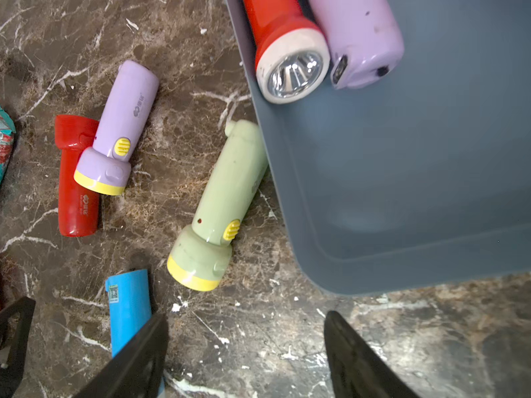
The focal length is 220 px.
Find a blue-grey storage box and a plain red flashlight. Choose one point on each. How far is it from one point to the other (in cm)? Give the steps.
Blue-grey storage box: at (417, 166), depth ~ 14.4 cm
Plain red flashlight: at (293, 54), depth ~ 13.3 cm
Offset across the image ~ 10.2 cm
Depth offset = 14.4 - 13.3 = 1.1 cm
Straight-line distance = sqrt(offset across the image**2 + depth offset**2) = sqrt(10.2**2 + 1.1**2) = 10.3 cm
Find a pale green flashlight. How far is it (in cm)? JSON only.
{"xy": [198, 260], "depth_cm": 15.8}
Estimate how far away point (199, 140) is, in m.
0.214
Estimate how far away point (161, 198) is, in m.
0.231
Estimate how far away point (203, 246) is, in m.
0.160
